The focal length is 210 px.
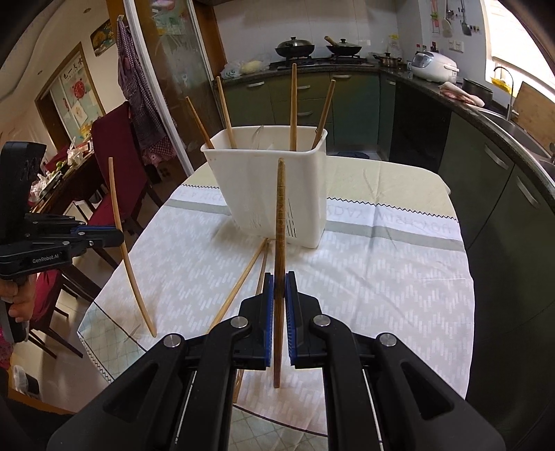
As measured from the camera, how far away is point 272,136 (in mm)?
247

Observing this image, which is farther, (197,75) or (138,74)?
(197,75)

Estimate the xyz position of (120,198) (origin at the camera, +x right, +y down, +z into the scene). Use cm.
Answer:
(-81.4, -16.0, 90.3)

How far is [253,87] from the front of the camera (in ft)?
4.390

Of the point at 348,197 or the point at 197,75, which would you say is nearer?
the point at 348,197

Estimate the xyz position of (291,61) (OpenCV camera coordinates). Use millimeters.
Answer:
(130, -1372, 1344)

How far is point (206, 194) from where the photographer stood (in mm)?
441

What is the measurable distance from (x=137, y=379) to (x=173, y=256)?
32.0 cm

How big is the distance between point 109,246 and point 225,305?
0.163 m

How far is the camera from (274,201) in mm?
253

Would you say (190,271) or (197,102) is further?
(197,102)

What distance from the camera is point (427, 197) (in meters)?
0.325

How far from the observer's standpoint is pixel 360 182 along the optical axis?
379mm

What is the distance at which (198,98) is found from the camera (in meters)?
1.174

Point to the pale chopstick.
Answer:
[119,226]

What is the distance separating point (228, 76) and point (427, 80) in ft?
4.899

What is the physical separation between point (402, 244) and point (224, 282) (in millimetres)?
266

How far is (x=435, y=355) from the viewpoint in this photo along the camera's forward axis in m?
0.165
